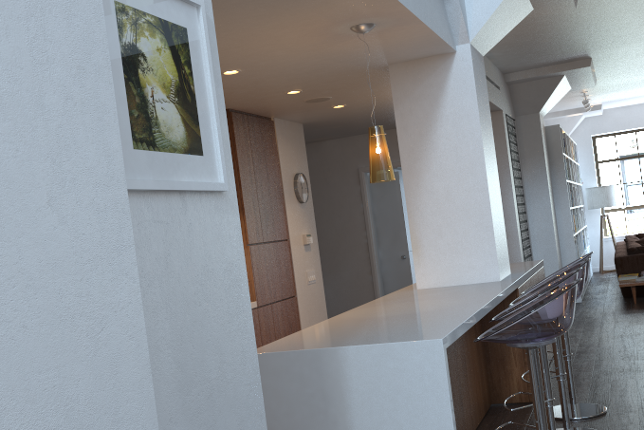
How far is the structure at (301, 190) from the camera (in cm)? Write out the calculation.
Edge pixels: (300, 172), (301, 203)
Actual size ≈ 31.0 cm
Size in the image = √((301 − 300)² + (203 − 172)²) = 31 px
Focal length ≈ 840 px
Distance = focal length × actual size ÷ size in the image = 840 × 31.0 ÷ 31 = 840.0 cm
